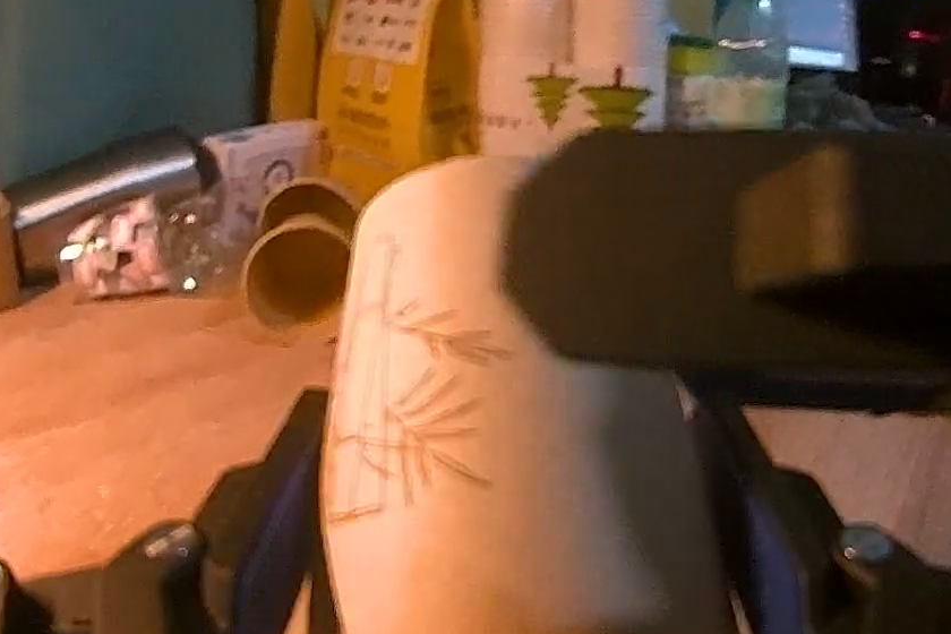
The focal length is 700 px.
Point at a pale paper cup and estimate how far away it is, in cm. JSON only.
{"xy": [521, 547], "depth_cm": 7.2}
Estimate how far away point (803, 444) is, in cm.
31.0
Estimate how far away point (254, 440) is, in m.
0.29
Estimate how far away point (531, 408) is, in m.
0.08
